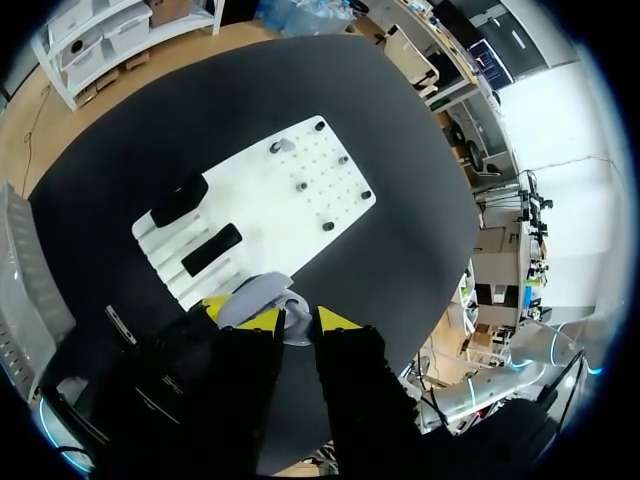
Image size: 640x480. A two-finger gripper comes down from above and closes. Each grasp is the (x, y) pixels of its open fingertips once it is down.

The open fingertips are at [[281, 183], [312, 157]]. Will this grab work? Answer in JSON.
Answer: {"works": false, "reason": "misses"}

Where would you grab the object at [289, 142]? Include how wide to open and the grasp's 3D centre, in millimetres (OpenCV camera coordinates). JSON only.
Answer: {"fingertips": [[264, 164], [295, 140]], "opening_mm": 56, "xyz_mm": [-32, -100, 244]}

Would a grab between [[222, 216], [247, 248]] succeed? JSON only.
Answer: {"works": true}

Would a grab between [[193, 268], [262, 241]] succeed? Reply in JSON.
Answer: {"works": false, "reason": "finger_hits_object"}

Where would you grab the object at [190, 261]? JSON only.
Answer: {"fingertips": [[199, 233], [223, 266]]}

